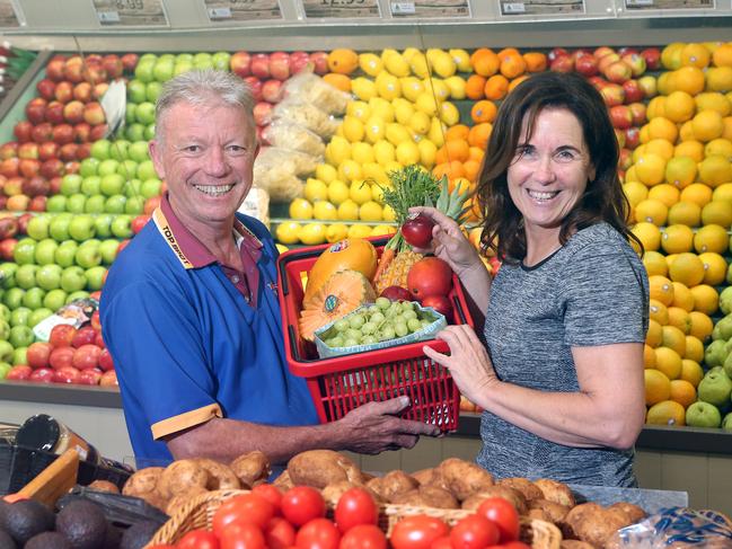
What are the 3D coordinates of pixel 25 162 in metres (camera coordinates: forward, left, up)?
(5.11, 1.89, 0.62)

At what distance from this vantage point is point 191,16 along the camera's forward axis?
4.98m

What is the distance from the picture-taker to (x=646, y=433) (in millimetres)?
3732

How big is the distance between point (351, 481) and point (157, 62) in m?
3.71

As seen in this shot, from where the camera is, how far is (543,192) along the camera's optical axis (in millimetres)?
2369

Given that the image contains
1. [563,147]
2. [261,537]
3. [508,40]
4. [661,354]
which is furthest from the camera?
[508,40]

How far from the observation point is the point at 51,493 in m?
1.97

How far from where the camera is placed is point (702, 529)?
175cm

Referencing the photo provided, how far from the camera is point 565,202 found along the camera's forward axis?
2383 millimetres

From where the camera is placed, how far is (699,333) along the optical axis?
4.06m

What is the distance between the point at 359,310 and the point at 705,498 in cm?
197

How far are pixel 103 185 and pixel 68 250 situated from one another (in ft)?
1.36

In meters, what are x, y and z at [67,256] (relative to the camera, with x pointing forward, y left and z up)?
(4.93, 1.60, 0.10)

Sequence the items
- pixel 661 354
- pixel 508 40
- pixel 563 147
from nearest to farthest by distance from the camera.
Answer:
pixel 563 147 → pixel 661 354 → pixel 508 40

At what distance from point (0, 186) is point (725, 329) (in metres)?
3.86

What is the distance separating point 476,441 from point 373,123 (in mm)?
1728

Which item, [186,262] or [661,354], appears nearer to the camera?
[186,262]

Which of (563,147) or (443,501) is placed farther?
(563,147)

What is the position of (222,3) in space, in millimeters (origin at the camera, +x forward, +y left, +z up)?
(4863, 758, 1432)

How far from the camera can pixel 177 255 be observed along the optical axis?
2.61 metres

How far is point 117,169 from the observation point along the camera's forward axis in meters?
5.06

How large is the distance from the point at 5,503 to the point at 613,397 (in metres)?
1.33

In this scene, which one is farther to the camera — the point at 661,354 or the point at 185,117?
the point at 661,354
